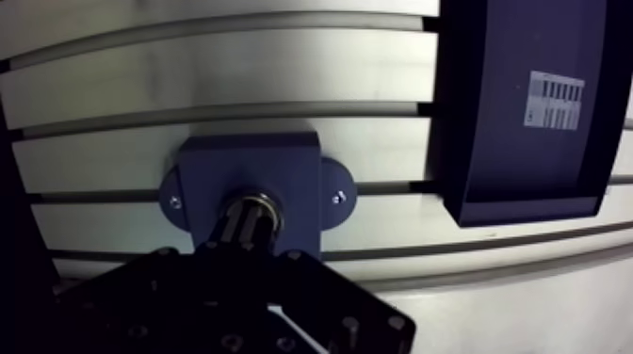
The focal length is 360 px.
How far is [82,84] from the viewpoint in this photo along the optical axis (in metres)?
0.179

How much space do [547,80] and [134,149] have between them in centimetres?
26.1

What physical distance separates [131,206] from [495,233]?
25.6 cm

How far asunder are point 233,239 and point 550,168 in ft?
0.697

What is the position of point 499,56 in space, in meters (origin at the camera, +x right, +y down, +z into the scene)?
(0.108, -0.076, 0.179)

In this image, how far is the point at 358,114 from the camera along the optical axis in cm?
20.3

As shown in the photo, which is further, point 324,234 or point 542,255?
point 542,255

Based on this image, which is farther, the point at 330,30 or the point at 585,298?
the point at 585,298

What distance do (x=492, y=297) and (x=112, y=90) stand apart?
0.307 meters

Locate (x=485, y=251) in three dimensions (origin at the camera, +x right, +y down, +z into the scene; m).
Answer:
(0.130, 0.049, 0.247)

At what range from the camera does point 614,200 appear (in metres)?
0.236

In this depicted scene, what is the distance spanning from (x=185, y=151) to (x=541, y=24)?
0.219 meters

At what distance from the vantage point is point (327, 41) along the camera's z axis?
0.591 feet

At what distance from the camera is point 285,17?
0.586 feet

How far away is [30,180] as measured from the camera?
203mm

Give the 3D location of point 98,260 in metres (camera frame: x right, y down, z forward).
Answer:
(-0.166, 0.057, 0.241)

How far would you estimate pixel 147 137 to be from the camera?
0.197 m

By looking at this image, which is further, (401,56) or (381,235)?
(381,235)

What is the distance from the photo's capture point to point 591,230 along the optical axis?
0.829 ft

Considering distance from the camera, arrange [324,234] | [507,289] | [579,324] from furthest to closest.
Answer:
[579,324] → [507,289] → [324,234]

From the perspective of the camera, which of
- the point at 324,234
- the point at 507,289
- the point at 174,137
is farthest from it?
the point at 507,289

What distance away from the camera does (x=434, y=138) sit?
0.678 feet

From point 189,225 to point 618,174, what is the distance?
1.091ft
